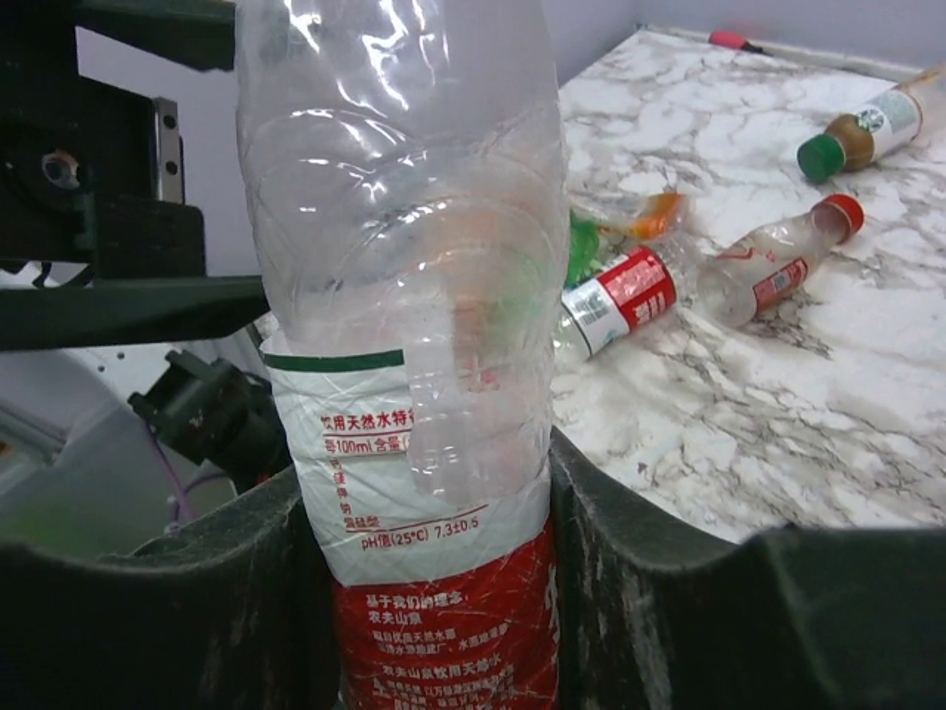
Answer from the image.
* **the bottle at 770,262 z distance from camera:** 46 centimeters
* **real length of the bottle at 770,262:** 15 centimeters
